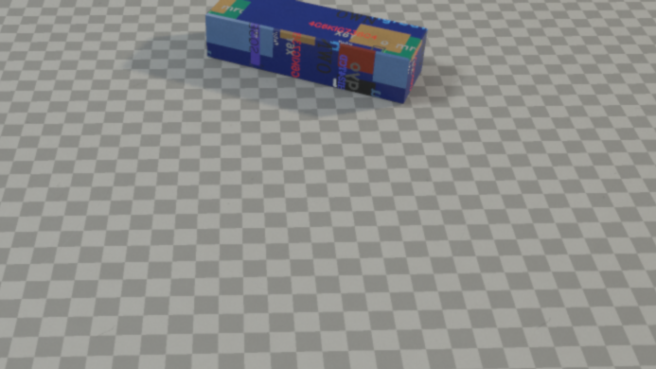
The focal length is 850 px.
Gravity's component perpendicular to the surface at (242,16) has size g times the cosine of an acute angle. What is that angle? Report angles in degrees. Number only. 2
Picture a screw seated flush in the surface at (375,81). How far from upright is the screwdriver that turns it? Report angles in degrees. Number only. 90
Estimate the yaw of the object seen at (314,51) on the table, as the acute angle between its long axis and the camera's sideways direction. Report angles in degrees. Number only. 20
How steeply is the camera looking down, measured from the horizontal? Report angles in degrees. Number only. 40
